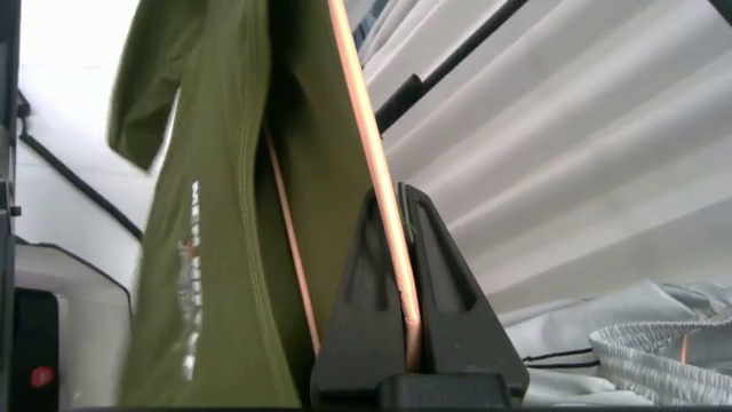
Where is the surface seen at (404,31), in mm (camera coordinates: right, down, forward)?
(183, -764, 1609)

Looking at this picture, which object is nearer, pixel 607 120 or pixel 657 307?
pixel 657 307

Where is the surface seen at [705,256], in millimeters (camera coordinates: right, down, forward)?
(747, 113, 785)

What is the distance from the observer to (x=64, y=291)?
0.620m

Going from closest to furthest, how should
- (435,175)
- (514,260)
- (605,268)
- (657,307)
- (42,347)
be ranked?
(657,307), (42,347), (605,268), (514,260), (435,175)

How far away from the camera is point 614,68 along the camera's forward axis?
0.948m

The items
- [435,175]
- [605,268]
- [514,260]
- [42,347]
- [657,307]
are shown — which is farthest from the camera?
[435,175]

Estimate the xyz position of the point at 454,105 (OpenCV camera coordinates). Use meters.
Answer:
(0.330, -0.357, 1.317)

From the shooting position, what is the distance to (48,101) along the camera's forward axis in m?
0.975

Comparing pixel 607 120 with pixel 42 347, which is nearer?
pixel 42 347

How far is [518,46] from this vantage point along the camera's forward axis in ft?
3.790

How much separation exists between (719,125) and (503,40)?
638 mm

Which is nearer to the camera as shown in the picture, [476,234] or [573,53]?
[573,53]

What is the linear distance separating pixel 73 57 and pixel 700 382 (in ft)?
4.898

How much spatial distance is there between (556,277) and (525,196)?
25.1cm

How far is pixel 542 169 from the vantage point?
3.552 feet

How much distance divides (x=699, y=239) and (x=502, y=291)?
0.500 meters

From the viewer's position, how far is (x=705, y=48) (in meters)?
0.823

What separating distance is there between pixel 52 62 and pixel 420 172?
1.228 metres

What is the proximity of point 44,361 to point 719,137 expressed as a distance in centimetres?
135.0

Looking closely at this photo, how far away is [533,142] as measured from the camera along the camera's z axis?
110.9 cm

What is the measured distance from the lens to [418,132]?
140.8cm

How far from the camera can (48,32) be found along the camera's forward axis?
41.71 inches
